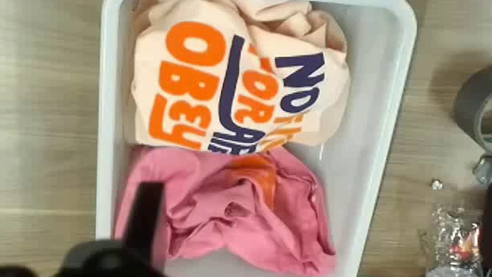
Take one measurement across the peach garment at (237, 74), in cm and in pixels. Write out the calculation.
True size ≈ 20.0 cm
Endpoints: (134, 67), (348, 83)
Apparent size = √((348 − 134)² + (83 − 67)²) = 215 px
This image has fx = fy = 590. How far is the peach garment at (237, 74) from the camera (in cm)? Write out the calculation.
Distance from the camera = focal length × true size ÷ apparent size = 590 × 20.0 ÷ 215 = 54.9 cm
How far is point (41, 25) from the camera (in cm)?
58.3
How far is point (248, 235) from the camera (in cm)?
64.6
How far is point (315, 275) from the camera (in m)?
0.664
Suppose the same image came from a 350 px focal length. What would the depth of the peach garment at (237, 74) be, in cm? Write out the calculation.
Distance from the camera = focal length × true size ÷ apparent size = 350 × 20.0 ÷ 215 = 32.6 cm
